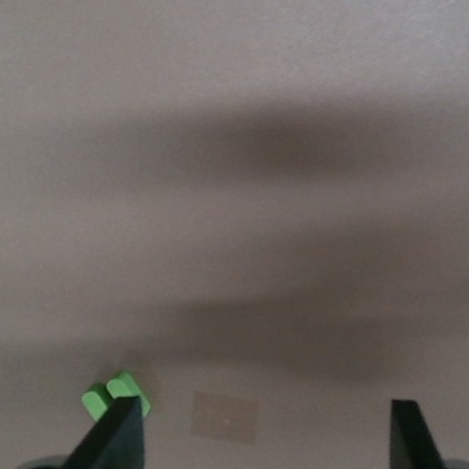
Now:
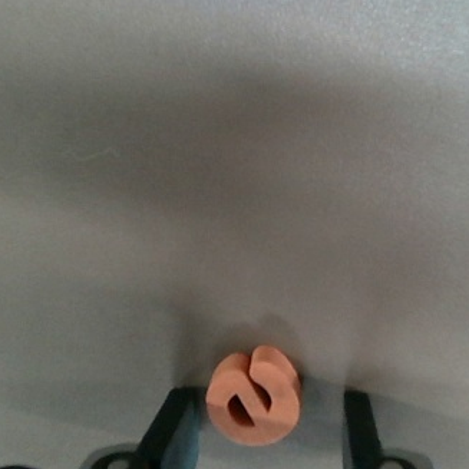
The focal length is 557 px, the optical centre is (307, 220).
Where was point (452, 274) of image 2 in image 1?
[159, 457]
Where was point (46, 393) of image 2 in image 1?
out of view
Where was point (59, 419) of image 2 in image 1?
out of view
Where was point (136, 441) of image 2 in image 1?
on the gripper
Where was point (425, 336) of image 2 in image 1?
out of view
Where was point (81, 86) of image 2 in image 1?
out of view
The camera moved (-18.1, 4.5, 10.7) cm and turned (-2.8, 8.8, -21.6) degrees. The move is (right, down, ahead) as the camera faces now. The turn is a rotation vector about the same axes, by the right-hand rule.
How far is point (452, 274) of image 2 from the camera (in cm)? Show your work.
In image 1: (159, 457)
Lens distortion: small
Corrected for the turn = (159, 457) rotated by (2.8, -8.8, 21.6) degrees = (-10, 350)
Parallax in x = -10 - 452 = -462 px
Pixels from centre = -10 - 307 = -317 px
Depth = (focal length * move right - pixels from centre * move ahead) / parallax = (557 * (-18.1) - (-317) * 10.7) / (-462) = (-10081.7 - (-3391.9)) / (-462) = -6689.8 / (-462) = 14.5 cm
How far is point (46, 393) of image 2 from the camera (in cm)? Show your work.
In image 1: out of view, so can't triangulate
Estimated depth ≈ 15.9 cm
